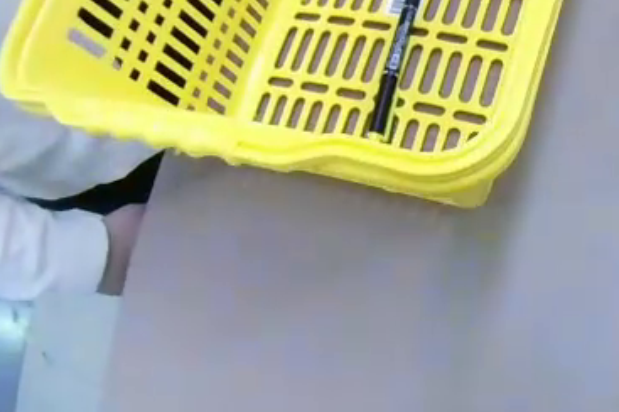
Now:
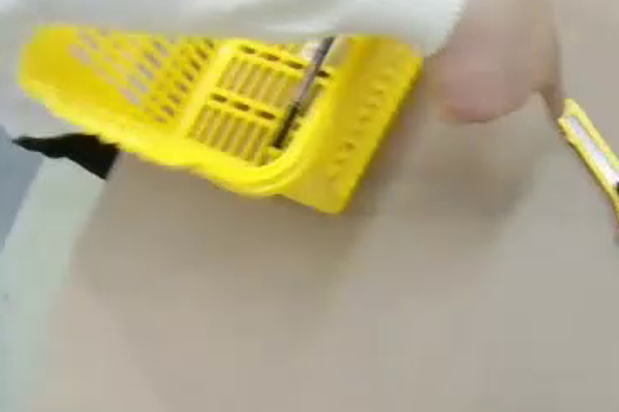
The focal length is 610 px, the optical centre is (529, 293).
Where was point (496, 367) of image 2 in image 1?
out of view
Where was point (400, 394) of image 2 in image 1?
out of view
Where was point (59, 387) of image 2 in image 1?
out of view
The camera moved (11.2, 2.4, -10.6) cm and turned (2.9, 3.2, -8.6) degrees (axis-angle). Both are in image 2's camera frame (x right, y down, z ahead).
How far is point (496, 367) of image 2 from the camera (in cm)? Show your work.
Match in image 1: out of view, so can't triangulate
Estimated depth ≈ 46.9 cm
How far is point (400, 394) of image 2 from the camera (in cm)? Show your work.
Match in image 1: out of view, so can't triangulate
Estimated depth ≈ 46.2 cm
